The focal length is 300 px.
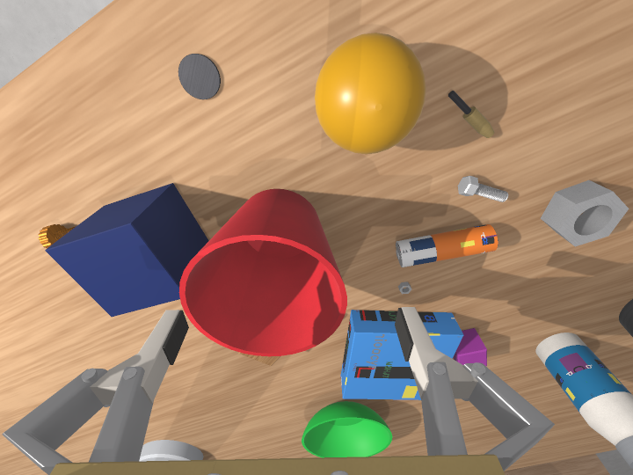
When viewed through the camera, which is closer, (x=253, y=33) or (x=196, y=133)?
(x=253, y=33)

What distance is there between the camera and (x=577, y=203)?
0.200m

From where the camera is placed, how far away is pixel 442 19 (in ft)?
0.528

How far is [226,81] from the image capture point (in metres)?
0.176

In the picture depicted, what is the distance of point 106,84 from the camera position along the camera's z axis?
0.176m

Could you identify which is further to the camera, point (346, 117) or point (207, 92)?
point (207, 92)

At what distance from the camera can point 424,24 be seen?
162mm

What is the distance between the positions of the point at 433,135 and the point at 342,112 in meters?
0.087

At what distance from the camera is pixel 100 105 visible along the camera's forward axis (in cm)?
18.2

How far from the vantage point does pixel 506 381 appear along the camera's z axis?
0.347 meters

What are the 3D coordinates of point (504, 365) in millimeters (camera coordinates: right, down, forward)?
(210, 143, 330)

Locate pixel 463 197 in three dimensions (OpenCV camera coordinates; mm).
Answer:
(109, -30, 218)

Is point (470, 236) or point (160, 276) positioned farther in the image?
point (470, 236)

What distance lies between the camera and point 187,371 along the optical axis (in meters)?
0.330

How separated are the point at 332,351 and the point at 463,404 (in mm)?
200

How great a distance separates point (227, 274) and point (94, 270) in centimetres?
7.7

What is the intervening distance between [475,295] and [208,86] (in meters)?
0.272

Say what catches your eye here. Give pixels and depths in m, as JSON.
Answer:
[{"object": "coin", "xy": [199, 76], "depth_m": 0.172}, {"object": "ball", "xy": [370, 93], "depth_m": 0.129}, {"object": "cube", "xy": [132, 251], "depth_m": 0.170}, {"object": "plug", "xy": [473, 116], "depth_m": 0.180}, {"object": "bolt", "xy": [474, 187], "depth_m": 0.201}, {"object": "battery", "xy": [447, 245], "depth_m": 0.219}]
